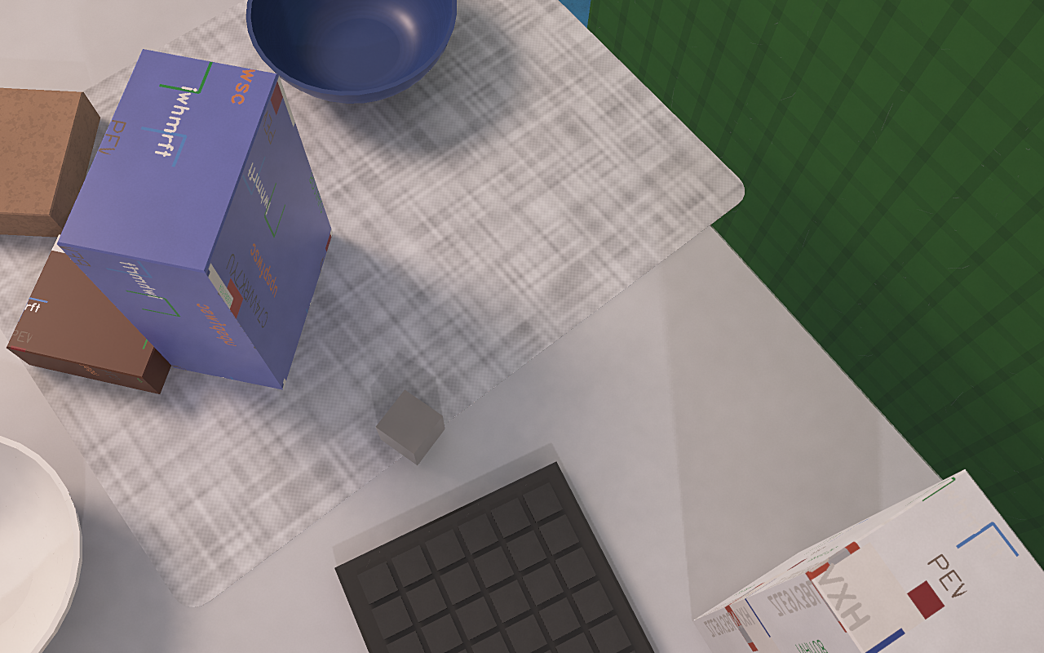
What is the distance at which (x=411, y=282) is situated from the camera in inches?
21.99

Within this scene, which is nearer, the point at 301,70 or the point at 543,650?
the point at 543,650

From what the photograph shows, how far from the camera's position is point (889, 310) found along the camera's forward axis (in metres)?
0.99

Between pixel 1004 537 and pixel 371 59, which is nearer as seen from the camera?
pixel 1004 537

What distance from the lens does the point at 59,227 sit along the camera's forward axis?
550mm

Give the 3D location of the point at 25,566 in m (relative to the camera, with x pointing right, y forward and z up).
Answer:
(-0.260, 0.487, -0.126)

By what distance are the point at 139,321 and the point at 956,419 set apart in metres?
0.86

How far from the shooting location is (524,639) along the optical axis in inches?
18.41

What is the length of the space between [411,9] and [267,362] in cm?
27.3

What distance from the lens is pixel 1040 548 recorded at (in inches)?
39.79

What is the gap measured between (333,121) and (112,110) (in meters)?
0.14

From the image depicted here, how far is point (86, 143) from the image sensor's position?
1.894 ft

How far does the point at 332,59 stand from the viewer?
2.013ft

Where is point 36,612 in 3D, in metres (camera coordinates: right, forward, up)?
(-0.250, 0.477, -0.147)

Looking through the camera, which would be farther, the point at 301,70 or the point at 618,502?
the point at 301,70

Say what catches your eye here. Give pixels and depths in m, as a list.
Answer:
- bowl (351, 44): 0.619 m
- cube (410, 427): 0.498 m

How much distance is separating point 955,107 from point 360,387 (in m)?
0.55

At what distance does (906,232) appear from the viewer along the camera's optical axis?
900 millimetres
